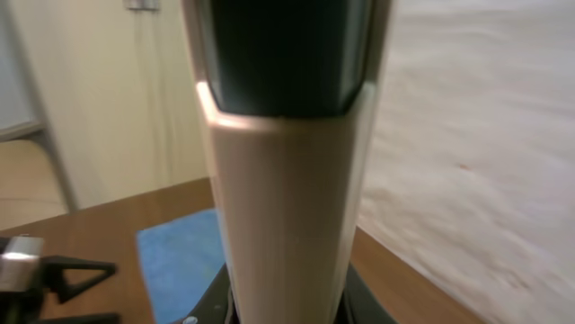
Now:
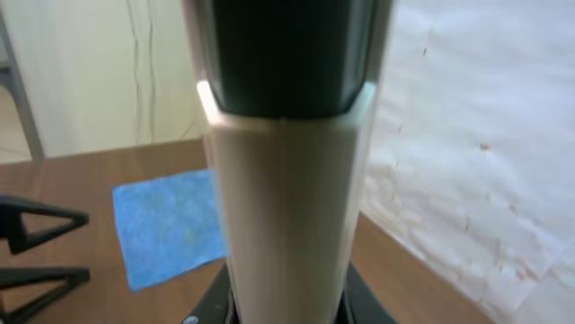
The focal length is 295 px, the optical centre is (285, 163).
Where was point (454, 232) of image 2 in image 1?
[450, 248]
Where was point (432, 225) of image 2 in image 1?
[430, 242]
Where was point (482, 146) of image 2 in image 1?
[462, 167]
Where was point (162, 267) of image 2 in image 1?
[184, 303]
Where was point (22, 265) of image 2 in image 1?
[65, 314]
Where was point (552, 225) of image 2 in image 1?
[533, 236]
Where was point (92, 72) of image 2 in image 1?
[113, 123]
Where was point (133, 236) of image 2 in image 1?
[157, 276]
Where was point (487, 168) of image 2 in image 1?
[469, 187]
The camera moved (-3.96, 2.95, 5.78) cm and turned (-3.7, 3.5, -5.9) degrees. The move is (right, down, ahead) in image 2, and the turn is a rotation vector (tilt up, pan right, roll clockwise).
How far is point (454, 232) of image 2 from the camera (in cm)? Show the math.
Same point in image 1: (450, 248)
Lens distortion: small
Corrected for the turn = (450, 248) rotated by (3.7, -3.5, 5.9) degrees = (416, 240)
Shift in x = 416 - 454 = -38 px
Pixels from centre = 416 - 285 = 131 px
Depth = (focal length * move right - pixels from centre * move ahead) / shift = (295 * (-3.96) - 131 * 5.78) / (-38) = (-1168.2 - 757.18) / (-38) = -1925.38 / (-38) = 50.7 cm
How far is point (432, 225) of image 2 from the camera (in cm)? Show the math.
Same point in image 1: (430, 242)
Lens distortion: small
Corrected for the turn = (430, 242) rotated by (3.7, -3.5, 5.9) degrees = (399, 233)
Shift in x = 399 - 432 = -33 px
Pixels from centre = 399 - 285 = 114 px
Depth = (focal length * move right - pixels from centre * move ahead) / shift = (295 * (-3.96) - 114 * 5.78) / (-33) = (-1168.2 - 658.92) / (-33) = -1827.12 / (-33) = 55.4 cm
